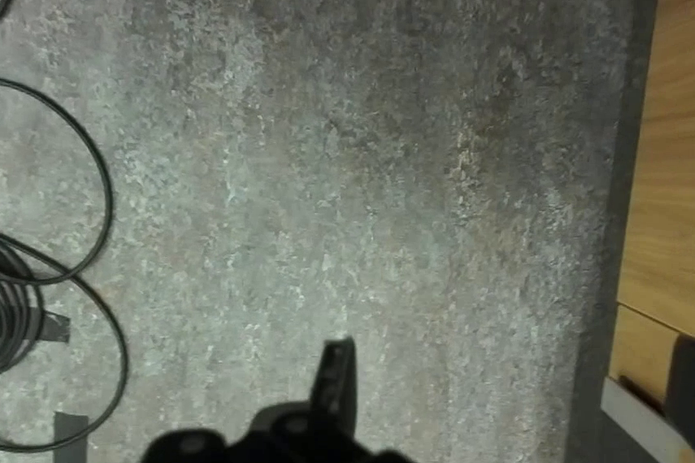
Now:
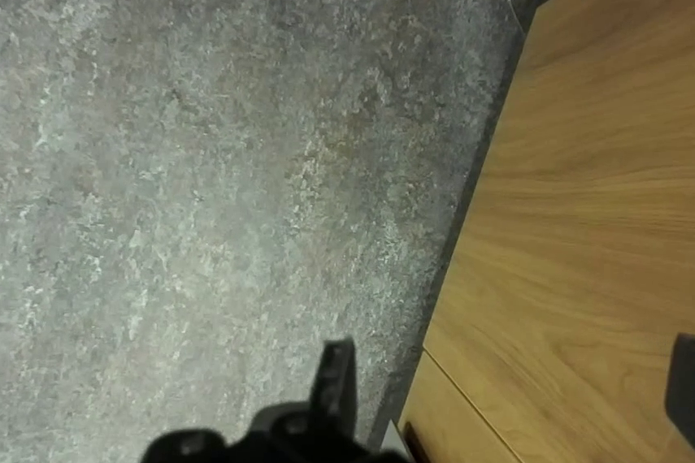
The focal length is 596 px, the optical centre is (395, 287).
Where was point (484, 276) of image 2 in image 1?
[682, 220]
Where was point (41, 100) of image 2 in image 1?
[224, 160]
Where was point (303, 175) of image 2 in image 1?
[461, 166]
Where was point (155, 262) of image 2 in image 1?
[347, 279]
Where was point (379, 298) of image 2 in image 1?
[555, 265]
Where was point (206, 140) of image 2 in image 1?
[368, 158]
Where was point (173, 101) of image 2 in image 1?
[332, 131]
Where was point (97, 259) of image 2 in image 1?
[298, 288]
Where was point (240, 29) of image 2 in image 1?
[376, 47]
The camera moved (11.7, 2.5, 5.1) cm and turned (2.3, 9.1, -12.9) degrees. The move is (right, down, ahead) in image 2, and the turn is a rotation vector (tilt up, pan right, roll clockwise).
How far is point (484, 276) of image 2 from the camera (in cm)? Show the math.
Same point in image 1: (682, 220)
Lens distortion: small
Corrected for the turn = (682, 220) rotated by (-2.3, -9.1, 12.9) degrees = (578, 299)
Parallax in x = 578 - 484 = 94 px
Pixels from centre = 578 - 395 = 183 px
Depth = (focal length * move right - pixels from centre * move ahead) / parallax = (596 * 11.7 - 183 * 5.1) / 94 = (6973.2 - 933.3) / 94 = 6039.9 / 94 = 64.3 cm
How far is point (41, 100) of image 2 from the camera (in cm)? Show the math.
Same point in image 1: (224, 160)
Lens distortion: small
Corrected for the turn = (224, 160) rotated by (-2.3, -9.1, 12.9) degrees = (151, 131)
Parallax in x = 151 - 41 = 110 px
Pixels from centre = 151 - 395 = -244 px
Depth = (focal length * move right - pixels from centre * move ahead) / parallax = (596 * 11.7 - (-244) * 5.1) / 110 = (6973.2 - (-1244.4)) / 110 = 8217.6 / 110 = 74.7 cm
